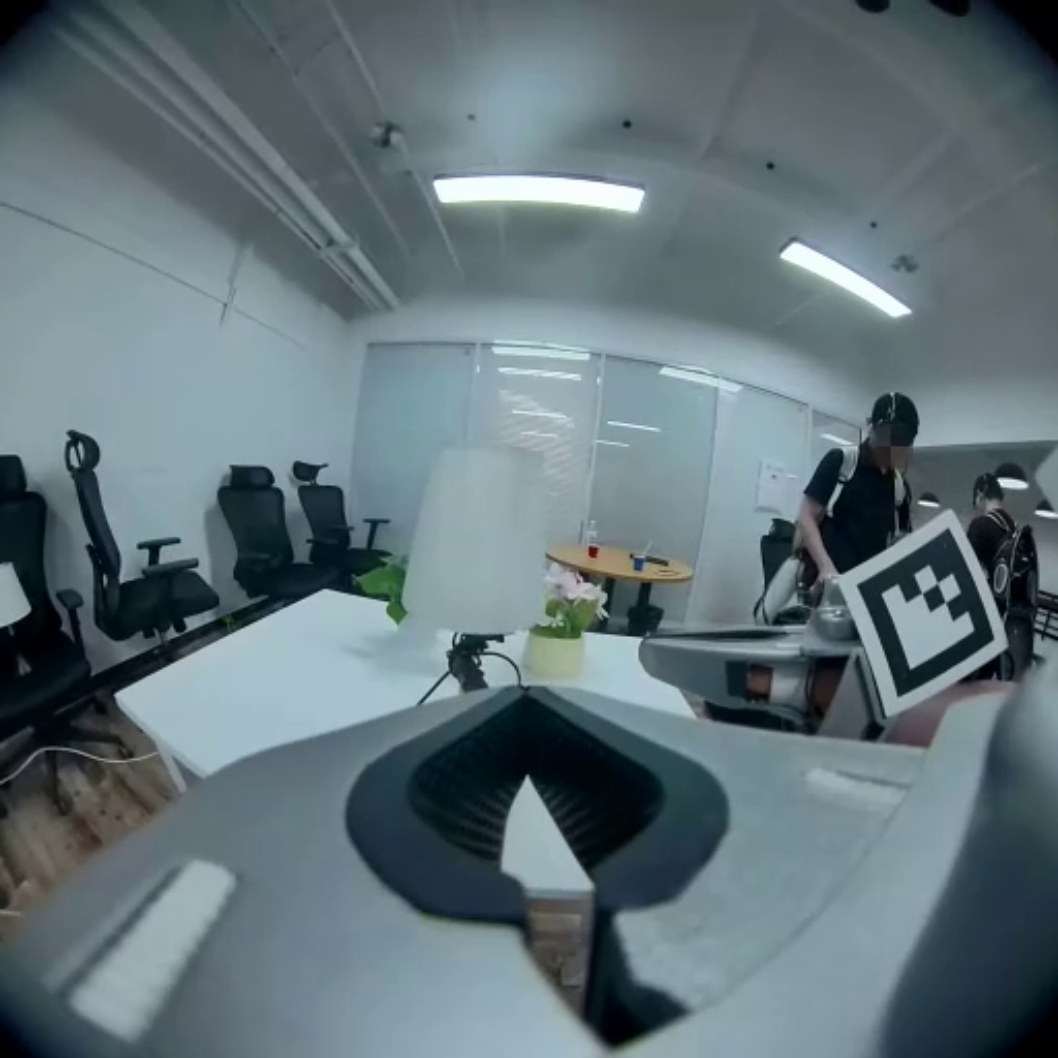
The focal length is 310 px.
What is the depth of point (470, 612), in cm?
26.4
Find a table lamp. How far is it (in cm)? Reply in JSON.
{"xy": [472, 544], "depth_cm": 26.5}
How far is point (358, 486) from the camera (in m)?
2.696
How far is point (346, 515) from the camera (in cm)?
273.7
